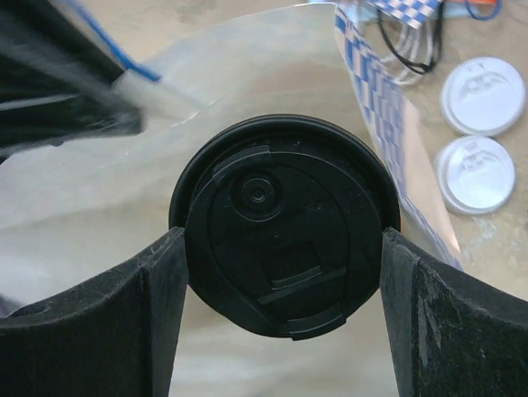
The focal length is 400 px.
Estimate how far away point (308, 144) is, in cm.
13.9
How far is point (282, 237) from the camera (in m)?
0.141
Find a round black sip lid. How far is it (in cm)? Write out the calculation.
Position in the image: (285, 205)
Opposite edges: (244, 328), (318, 120)
Span in the image = sqrt((318 - 244)**2 + (328 - 120)**2) = 221 px
Real span ~ 8.2 cm
Depth = focal length * real span / span in the image = 400 * 8.2 / 221 = 14.8 cm
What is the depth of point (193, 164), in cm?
14.4
